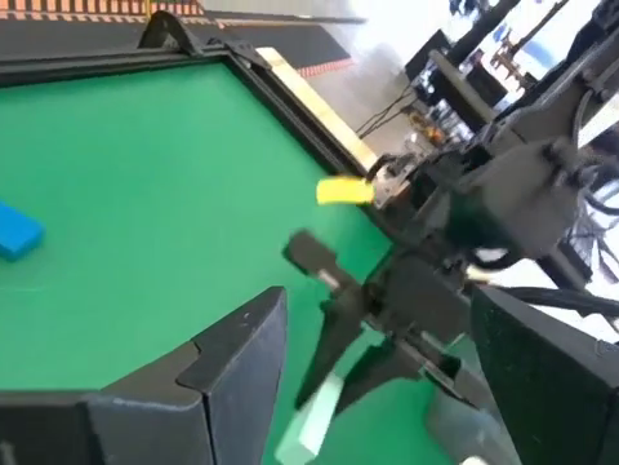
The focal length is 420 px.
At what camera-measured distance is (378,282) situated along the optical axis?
0.284 meters

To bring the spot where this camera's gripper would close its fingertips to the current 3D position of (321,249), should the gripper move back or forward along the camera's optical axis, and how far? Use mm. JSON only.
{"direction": "forward", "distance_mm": 181}

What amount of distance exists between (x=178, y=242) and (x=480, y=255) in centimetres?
27.5

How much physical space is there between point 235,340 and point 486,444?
1.418 ft

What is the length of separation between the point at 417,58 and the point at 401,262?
455.8cm

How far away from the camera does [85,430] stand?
0.123 feet

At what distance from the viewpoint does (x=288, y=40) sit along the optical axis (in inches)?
123.18

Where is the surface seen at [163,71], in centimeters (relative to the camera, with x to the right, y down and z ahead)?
(-18.8, -20.7, 55.2)

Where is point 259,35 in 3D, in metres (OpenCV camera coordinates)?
(-0.334, -1.344, 2.887)

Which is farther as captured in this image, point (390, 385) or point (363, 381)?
point (390, 385)

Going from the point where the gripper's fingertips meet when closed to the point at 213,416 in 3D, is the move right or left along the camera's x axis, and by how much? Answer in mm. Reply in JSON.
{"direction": "left", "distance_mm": 32}

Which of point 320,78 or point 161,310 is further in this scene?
point 320,78

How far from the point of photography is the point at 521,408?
0.255ft

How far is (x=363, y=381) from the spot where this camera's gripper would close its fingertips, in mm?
198

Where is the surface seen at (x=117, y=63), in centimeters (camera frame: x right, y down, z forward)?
(-21.7, -19.1, 49.0)

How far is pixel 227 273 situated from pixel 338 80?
10.119 feet

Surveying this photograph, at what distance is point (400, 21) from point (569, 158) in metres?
5.011

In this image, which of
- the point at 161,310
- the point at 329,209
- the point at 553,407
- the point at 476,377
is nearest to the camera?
the point at 553,407

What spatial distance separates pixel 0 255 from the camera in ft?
1.020

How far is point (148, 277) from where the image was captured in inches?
14.51

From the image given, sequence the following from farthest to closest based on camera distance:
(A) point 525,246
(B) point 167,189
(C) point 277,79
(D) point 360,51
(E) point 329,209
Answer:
1. (D) point 360,51
2. (C) point 277,79
3. (E) point 329,209
4. (B) point 167,189
5. (A) point 525,246

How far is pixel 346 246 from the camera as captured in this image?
56.3 centimetres

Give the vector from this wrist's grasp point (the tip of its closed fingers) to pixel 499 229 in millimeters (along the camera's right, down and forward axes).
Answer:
(96, -22, 133)

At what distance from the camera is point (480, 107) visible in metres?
0.964

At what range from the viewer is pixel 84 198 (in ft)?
1.243

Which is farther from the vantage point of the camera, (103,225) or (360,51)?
(360,51)

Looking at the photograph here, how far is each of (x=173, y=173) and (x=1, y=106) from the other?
15.3 cm
